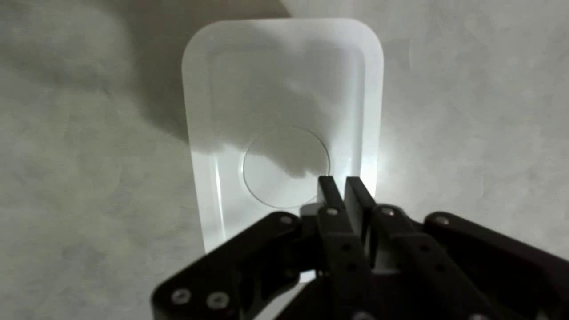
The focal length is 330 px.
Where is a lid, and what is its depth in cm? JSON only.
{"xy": [249, 98], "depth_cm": 17.5}
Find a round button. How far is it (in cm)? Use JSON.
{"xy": [275, 177], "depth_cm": 18.9}
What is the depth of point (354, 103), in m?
0.18
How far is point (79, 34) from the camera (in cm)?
29.8
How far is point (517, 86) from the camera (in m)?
0.35
